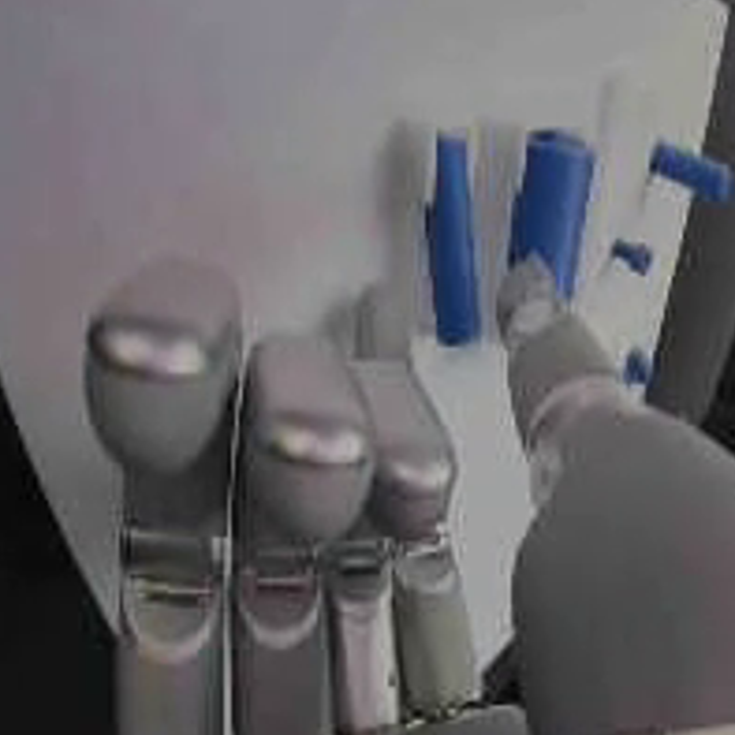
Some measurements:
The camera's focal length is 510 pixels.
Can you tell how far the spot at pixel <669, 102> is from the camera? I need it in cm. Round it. about 23 centimetres
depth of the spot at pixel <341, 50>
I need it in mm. about 121 millimetres
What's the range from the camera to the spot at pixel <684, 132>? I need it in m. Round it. about 0.25 metres
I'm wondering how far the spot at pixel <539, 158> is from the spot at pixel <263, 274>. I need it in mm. about 89 millimetres
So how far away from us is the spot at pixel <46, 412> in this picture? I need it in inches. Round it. about 4 inches
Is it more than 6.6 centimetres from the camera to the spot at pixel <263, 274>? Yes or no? yes
